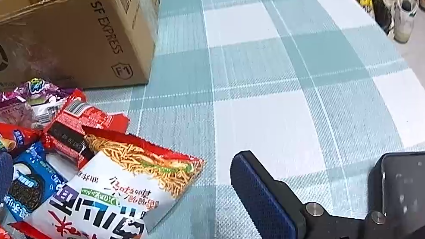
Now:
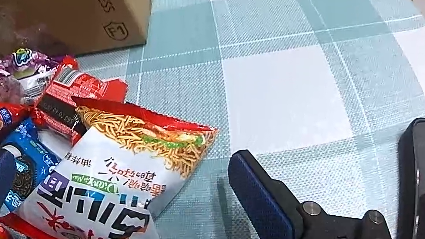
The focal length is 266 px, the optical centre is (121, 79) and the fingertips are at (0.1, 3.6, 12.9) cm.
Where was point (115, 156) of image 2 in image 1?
[118, 176]
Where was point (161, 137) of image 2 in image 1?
[156, 163]
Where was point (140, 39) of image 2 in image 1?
[143, 79]
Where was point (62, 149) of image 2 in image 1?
[68, 172]
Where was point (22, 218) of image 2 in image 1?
[31, 225]
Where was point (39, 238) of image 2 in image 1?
out of view
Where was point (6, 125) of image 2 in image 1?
[18, 145]
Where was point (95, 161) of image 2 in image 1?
[102, 179]
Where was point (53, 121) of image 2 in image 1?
[62, 146]
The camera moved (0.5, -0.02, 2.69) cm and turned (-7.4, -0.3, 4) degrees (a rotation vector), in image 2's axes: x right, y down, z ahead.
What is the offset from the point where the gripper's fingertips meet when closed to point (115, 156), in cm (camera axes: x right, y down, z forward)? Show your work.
Same point in image 1: (118, 176)
Lens distortion: too large to triangulate
Estimated depth ≈ 11.4 cm
Right of the camera = (x - centre x) * depth / focal length = (115 - 121) * 11.4 / 266 = -0.3 cm
Down from the camera = (y - centre y) * depth / focal length = (156 - 79) * 11.4 / 266 = 3.3 cm
Offset = (right, down, depth) - fingertips = (-0.3, 3.3, 11.4) - (0.1, 3.6, 12.9) = (-0.4, -0.3, -1.5) cm
Is that point where the fingertips would close? yes
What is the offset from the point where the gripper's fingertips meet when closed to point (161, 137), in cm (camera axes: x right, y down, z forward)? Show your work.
Same point in image 1: (156, 163)
Lens distortion: too large to triangulate
Estimated depth ≈ 11.8 cm
Right of the camera = (x - centre x) * depth / focal length = (161 - 121) * 11.8 / 266 = 1.8 cm
Down from the camera = (y - centre y) * depth / focal length = (137 - 79) * 11.8 / 266 = 2.6 cm
Offset = (right, down, depth) - fingertips = (1.8, 2.6, 11.8) - (0.1, 3.6, 12.9) = (1.7, -1.0, -1.1) cm
Is that point where the fingertips would close? maybe
